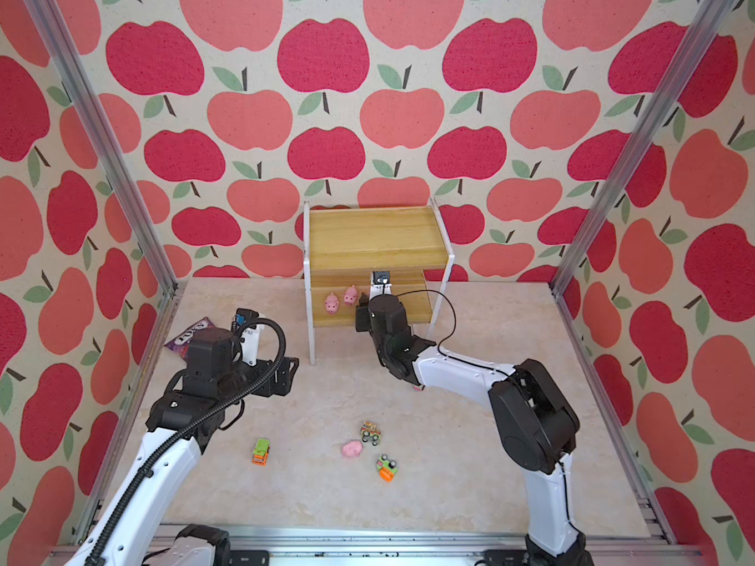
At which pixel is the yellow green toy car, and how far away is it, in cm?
(370, 432), 90.3 cm
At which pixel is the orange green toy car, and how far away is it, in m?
(260, 454), 0.878 m
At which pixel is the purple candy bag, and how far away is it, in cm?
(180, 343), 106.2 cm
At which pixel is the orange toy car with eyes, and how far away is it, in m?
(387, 468), 0.860 m
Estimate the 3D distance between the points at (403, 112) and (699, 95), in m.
0.57
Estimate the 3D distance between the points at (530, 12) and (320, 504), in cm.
104.7
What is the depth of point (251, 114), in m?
0.90
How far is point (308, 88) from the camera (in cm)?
86.9
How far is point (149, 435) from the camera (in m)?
0.51
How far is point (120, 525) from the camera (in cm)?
42.9
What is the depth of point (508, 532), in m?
0.81
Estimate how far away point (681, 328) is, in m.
0.81
